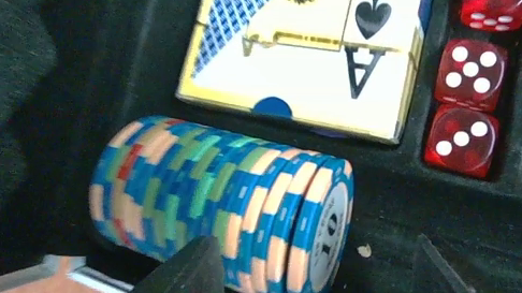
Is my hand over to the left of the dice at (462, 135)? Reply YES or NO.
YES.
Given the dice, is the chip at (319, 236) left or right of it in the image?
left
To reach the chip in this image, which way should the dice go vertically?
down
